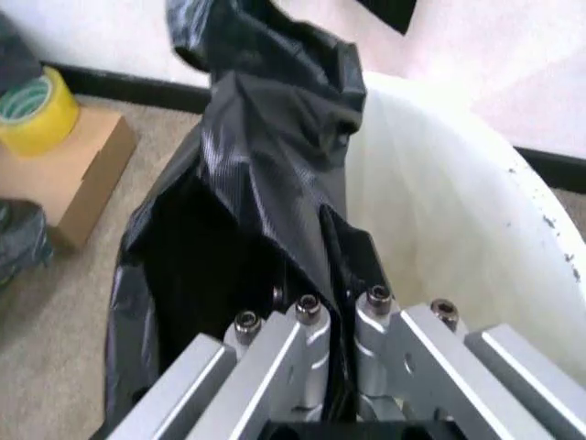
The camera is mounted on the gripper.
Pixel (x=173, y=106) is how far from the camera, in cm?
60.9 cm
Find the distance between pixel (x=459, y=88) and the camera. In cm, please.
44.2 cm
is pixel (x=153, y=133) further away than 30 cm from cam
Write 1 for yes and 0 for no.
1
How far is pixel (x=66, y=119) from me, looking through this camera, in cm?
51.5 cm
